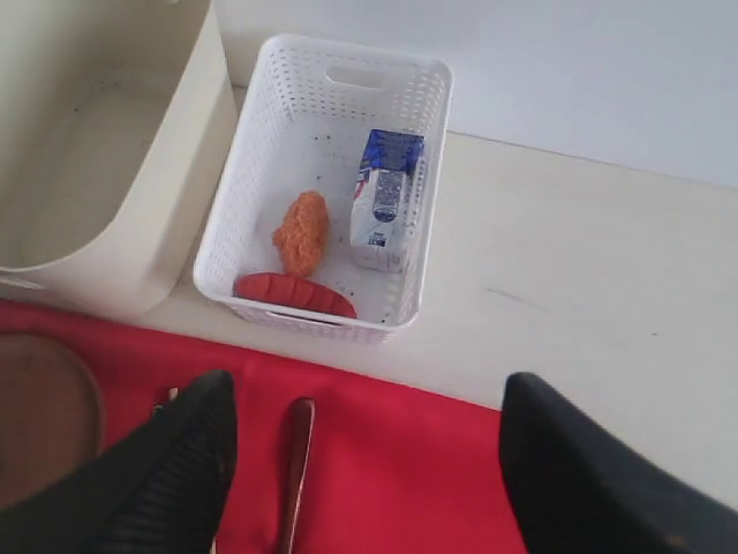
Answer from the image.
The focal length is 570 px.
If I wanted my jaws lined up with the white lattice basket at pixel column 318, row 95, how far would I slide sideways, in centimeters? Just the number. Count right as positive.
-3.7

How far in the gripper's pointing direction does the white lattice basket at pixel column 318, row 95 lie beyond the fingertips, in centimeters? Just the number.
39.7

